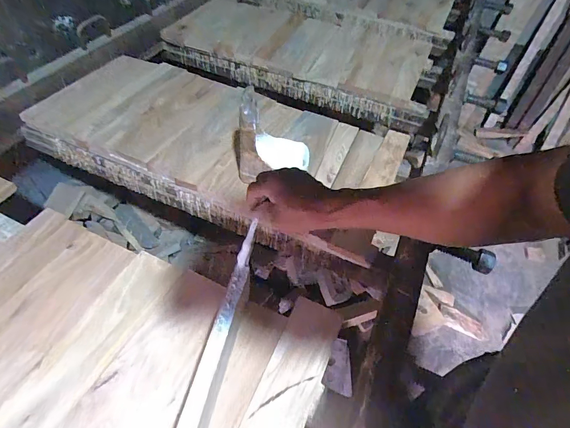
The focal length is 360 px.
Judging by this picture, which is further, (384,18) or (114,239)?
(384,18)

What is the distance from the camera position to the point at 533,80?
1.892 m

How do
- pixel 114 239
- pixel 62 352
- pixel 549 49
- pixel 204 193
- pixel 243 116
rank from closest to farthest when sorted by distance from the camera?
pixel 62 352, pixel 243 116, pixel 204 193, pixel 114 239, pixel 549 49

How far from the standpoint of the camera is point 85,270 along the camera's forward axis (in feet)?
2.137

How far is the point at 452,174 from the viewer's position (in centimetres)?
40.1

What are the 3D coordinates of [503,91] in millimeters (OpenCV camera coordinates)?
(1174, -662, 1917)

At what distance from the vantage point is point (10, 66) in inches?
36.68

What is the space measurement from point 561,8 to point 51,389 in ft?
7.696

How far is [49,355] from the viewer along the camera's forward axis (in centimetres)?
55.8

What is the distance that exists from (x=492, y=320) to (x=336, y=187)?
1028mm

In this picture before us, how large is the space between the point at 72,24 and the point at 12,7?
0.155 meters

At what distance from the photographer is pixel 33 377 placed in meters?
0.534

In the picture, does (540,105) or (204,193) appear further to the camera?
(540,105)

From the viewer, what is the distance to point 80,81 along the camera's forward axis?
1020 millimetres

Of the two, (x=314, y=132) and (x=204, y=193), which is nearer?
(x=204, y=193)

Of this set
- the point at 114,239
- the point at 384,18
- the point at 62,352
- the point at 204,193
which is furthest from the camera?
the point at 384,18

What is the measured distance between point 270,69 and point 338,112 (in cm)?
26.9

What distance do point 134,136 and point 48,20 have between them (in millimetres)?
487

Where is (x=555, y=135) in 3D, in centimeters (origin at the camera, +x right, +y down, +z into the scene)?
(148.0, -42.9, 194.8)

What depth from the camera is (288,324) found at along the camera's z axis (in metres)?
0.617

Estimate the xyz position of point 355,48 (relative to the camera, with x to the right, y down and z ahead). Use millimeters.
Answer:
(254, -591, 1274)

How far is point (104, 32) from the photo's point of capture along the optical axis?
1067 millimetres

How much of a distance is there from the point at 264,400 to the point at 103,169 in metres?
0.703
